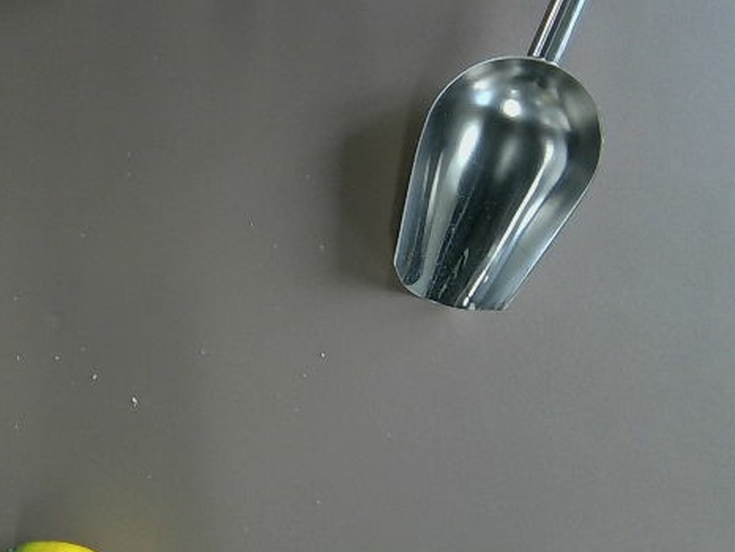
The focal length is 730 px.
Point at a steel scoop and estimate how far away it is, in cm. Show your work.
Pixel: (507, 156)
Endpoints: (461, 75), (598, 121)
Span in pixels = √((598 − 461)² + (121 − 75)²) = 145 px
Real span ≈ 7.8 cm
Depth = focal length × real span ÷ span in pixels = 730 × 7.8 ÷ 145 = 39.3 cm
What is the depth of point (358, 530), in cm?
43.5
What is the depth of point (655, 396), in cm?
44.3
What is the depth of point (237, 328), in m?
0.43
